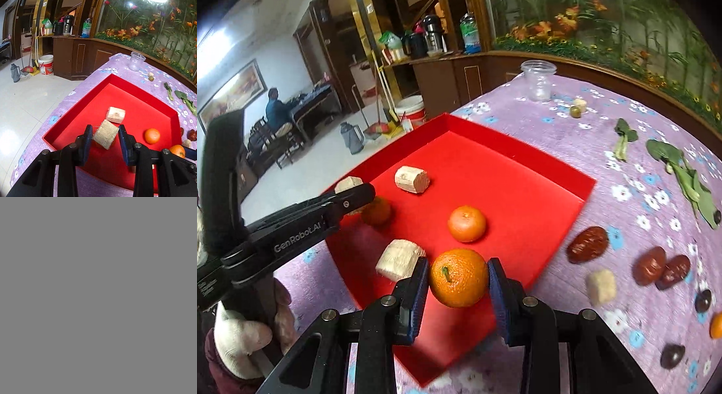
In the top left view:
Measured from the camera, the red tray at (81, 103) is 0.170m away.
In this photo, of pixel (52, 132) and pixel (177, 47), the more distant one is pixel (177, 47).
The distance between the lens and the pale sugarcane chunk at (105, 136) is 0.108m.
